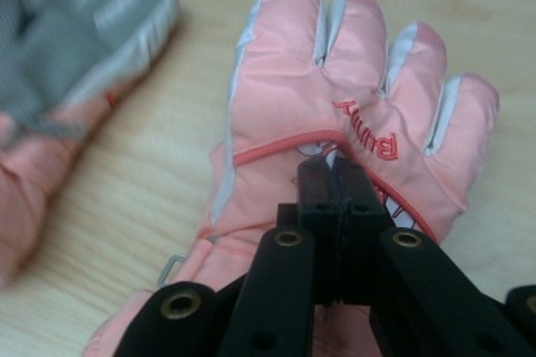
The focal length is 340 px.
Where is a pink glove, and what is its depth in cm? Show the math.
Location: (328, 96)
Endpoints: (228, 123), (468, 187)
Apparent size = √((468 - 228)² + (187 - 123)²) = 248 px
Actual size ≈ 9.1 cm
Depth = focal length × actual size / apparent size = 340 × 9.1 / 248 = 12.5 cm
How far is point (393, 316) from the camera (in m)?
0.069
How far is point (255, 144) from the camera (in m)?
0.118
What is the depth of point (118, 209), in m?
0.162
